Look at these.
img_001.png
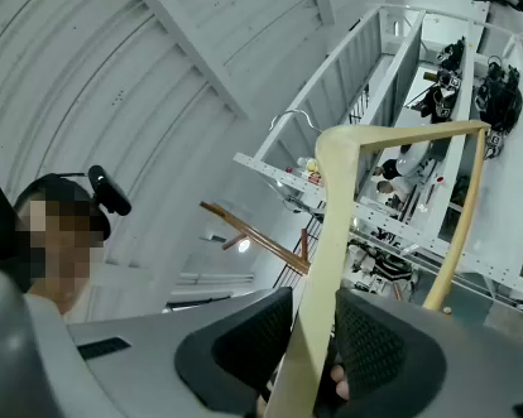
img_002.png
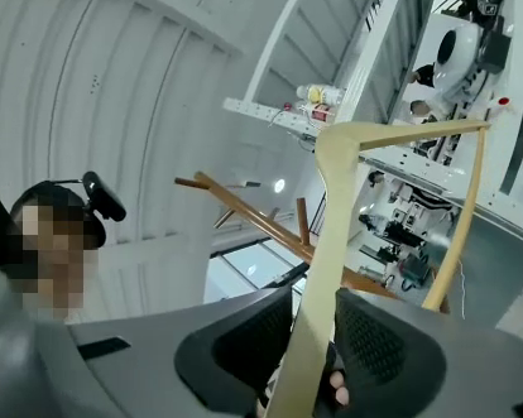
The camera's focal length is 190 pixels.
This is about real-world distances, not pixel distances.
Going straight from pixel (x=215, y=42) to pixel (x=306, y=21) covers 0.94 m.
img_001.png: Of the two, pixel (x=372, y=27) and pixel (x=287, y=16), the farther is pixel (x=287, y=16).
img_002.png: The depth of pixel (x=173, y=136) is 1.49 m.
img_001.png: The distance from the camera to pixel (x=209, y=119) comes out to 1.66 m.
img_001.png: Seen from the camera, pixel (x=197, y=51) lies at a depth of 1.13 m.
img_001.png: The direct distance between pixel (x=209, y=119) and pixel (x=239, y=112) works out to 0.30 m.
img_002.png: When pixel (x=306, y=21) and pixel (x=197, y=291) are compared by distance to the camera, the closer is pixel (x=306, y=21).
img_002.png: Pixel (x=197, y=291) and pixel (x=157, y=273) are 0.65 m apart.
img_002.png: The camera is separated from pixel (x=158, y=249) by 1.83 m.
